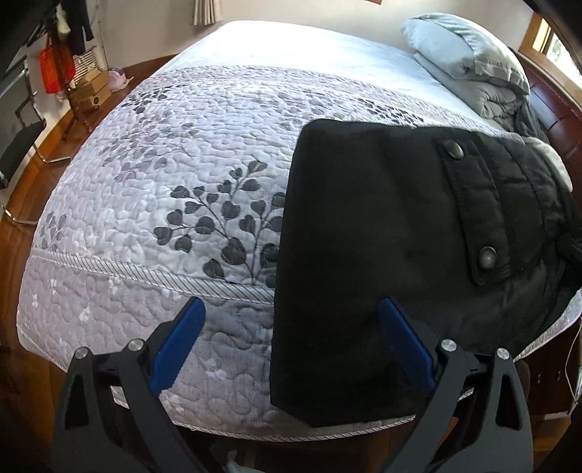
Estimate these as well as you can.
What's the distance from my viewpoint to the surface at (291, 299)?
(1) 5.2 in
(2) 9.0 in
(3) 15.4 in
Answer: 1
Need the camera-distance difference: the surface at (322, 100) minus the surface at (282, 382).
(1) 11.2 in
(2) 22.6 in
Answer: 1
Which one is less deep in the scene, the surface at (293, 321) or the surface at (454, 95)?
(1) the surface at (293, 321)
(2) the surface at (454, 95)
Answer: 1
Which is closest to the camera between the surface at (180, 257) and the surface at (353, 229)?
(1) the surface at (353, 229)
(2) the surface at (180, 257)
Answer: 1
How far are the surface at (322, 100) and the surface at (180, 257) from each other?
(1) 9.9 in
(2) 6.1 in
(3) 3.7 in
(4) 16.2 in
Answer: 4
